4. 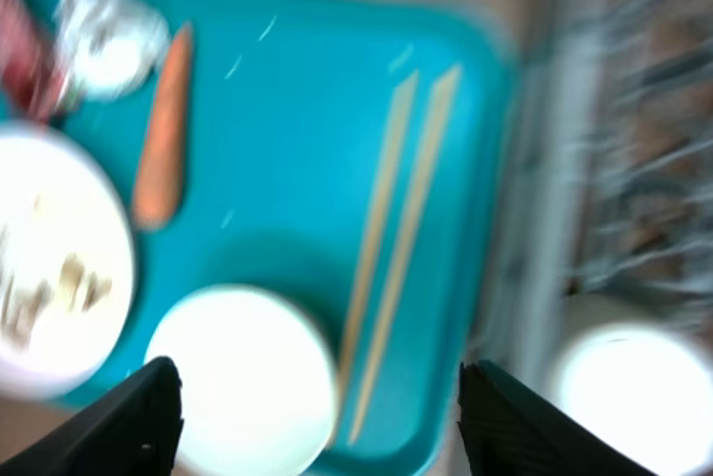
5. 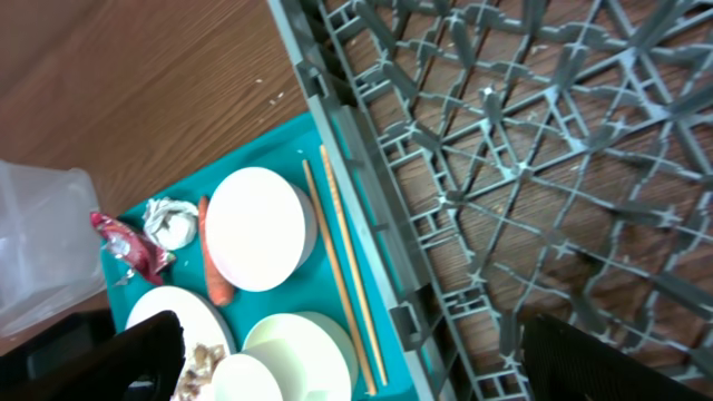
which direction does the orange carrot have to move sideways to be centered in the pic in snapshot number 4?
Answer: Right
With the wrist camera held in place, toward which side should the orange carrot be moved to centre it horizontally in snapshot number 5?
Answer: Right
